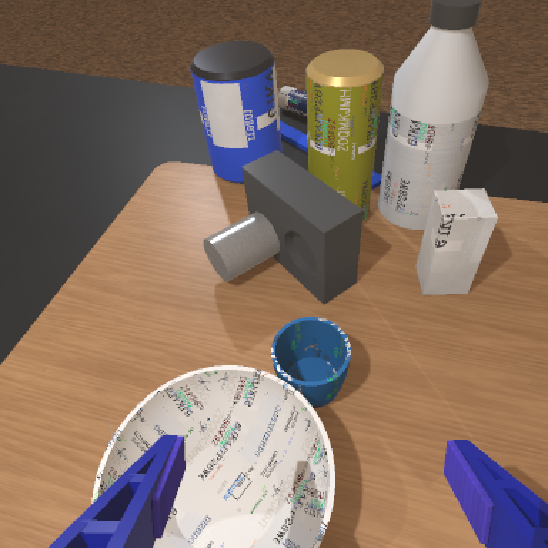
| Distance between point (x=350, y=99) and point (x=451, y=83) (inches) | 2.6 |
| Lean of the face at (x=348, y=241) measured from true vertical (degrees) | 0 |
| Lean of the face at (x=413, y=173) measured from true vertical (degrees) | 0 |
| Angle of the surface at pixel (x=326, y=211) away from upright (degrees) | 90 |
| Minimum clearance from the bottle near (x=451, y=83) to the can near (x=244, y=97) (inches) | 4.2 |
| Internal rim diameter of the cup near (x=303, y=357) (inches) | 1.7 |
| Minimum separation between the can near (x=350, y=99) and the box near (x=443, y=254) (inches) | 2.4 |
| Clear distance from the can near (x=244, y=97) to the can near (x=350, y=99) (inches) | 2.3 |
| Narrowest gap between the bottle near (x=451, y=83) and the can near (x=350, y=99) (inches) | 0.4 |
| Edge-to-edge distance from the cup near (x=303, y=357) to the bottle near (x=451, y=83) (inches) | 5.7 |
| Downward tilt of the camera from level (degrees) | 48 |
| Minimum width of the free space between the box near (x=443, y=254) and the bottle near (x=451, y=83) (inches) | 1.7 |
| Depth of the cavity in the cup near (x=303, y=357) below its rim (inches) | 1.5 |
